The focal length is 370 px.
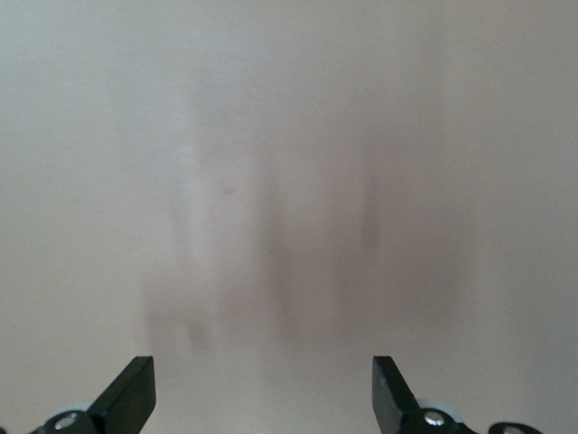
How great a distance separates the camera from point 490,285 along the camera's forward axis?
18.2cm

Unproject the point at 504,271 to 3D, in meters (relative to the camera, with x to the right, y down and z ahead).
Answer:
(0.107, 0.027, 0.182)

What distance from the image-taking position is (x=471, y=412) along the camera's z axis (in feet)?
0.62

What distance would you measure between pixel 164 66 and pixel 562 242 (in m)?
0.21

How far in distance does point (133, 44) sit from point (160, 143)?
45 mm

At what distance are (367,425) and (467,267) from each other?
0.10 meters

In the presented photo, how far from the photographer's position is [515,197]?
177mm

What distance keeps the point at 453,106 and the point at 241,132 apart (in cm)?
9.9

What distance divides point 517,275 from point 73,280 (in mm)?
219

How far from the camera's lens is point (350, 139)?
17.3 cm

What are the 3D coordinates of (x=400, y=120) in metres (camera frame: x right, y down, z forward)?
(0.052, -0.044, 0.172)

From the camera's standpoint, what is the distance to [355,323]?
0.18 metres

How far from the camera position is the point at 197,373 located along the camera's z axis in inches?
7.30

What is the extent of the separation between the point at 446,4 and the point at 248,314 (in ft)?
0.56

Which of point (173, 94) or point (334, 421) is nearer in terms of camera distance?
point (173, 94)

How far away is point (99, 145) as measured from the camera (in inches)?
6.74

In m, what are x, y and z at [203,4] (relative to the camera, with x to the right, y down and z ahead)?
(-0.038, -0.094, 0.165)

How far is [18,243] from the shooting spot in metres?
0.18

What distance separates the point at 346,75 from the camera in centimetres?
16.9
